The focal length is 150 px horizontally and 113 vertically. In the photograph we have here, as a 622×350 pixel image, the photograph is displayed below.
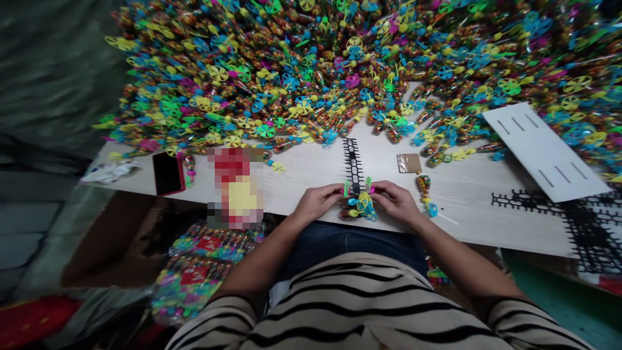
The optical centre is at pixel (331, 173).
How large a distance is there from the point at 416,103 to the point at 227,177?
0.644 meters

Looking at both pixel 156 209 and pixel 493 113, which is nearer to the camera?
pixel 493 113

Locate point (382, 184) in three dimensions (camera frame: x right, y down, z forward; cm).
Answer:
(9.9, 2.8, 30.3)

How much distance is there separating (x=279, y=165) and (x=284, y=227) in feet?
0.703

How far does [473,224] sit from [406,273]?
0.233 metres

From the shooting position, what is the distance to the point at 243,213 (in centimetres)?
38.8

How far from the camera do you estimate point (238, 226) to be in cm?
38.5

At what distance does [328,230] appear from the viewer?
0.413 m

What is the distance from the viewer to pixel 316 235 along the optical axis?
40.6 centimetres

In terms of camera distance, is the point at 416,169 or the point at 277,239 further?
the point at 416,169

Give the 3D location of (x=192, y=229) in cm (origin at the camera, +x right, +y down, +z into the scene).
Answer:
(-61.5, 32.6, 68.2)

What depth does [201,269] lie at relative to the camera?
59.0 centimetres

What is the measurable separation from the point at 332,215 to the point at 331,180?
0.374ft

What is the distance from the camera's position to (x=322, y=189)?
0.953 feet

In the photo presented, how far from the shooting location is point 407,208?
28.5 cm

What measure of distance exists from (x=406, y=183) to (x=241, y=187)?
1.674 feet

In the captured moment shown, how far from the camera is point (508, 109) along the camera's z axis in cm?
37.9

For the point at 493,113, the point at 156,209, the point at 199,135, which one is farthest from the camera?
the point at 156,209

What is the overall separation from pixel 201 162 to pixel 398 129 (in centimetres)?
60.1

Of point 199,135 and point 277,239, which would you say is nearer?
point 277,239

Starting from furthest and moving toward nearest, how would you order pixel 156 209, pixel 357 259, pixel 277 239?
pixel 156 209, pixel 357 259, pixel 277 239

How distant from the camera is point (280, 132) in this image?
0.435 meters

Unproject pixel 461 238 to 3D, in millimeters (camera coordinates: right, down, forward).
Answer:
(296, 197, 354)
